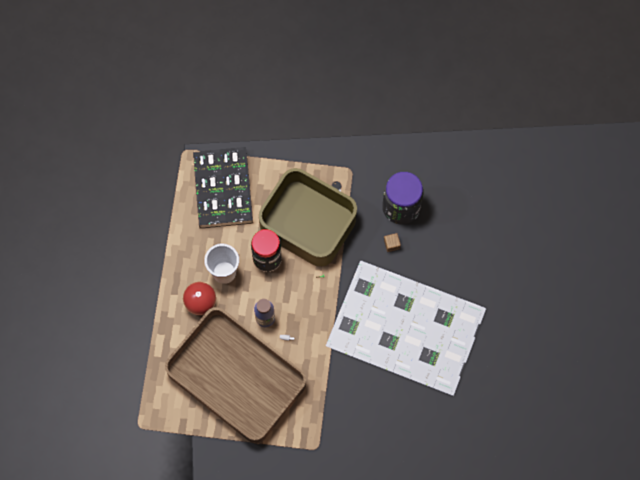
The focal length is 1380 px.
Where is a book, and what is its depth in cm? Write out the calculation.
Location: (222, 187)
Edge pixels: (219, 149), (226, 225)
Span in pixels = √((226 − 219)² + (225 − 149)²) = 76 px
Actual span ≈ 18.1 cm
Distance = focal length × actual span / span in pixels = 1380 × 18.1 / 76 = 328.7 cm
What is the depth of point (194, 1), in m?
4.073
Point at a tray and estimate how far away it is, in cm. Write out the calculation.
Location: (236, 375)
Edge pixels: (187, 335), (284, 413)
Span in pixels = √((284 − 187)² + (413 − 335)²) = 124 px
Actual span ≈ 27.7 cm
Distance = focal length × actual span / span in pixels = 1380 × 27.7 / 124 = 308.3 cm
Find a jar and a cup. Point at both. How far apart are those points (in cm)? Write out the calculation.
Jar: pixel (266, 250), depth ≈ 296.7 cm
Cup: pixel (222, 263), depth ≈ 307.8 cm
Gap in the image plane ≈ 10.7 cm
Depth gap = 307.8 − 296.7 = 11.1 cm
Distance = √(gap in the image plane² + depth gap²) = √(10.7² + 11.1²) = 15.4 cm
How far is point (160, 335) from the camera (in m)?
3.030
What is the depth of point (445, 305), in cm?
305.3
